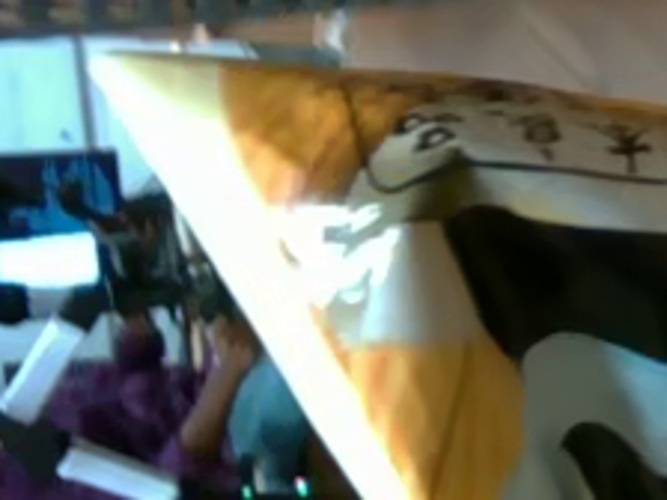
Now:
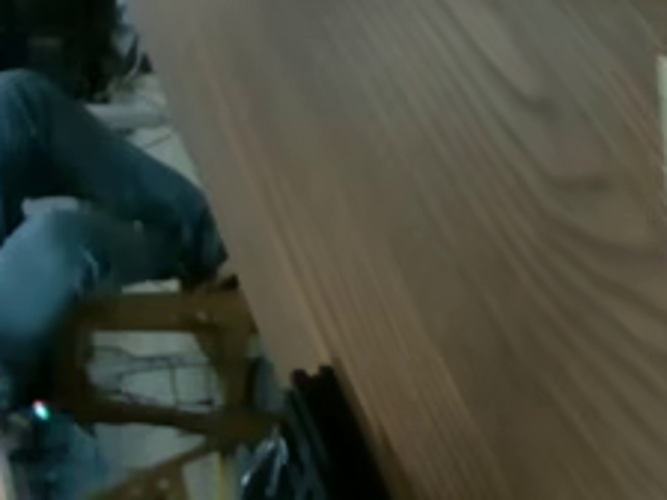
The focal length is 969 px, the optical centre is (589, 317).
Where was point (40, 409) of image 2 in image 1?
[299, 483]
